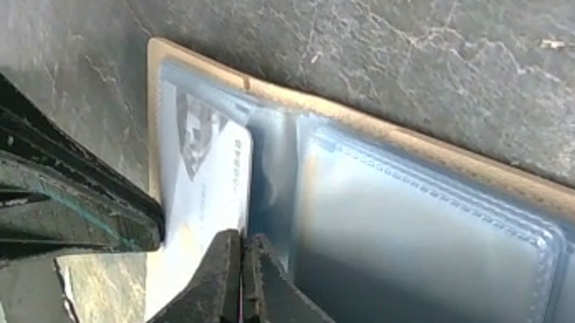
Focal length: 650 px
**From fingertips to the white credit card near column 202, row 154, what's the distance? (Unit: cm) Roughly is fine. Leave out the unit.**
3

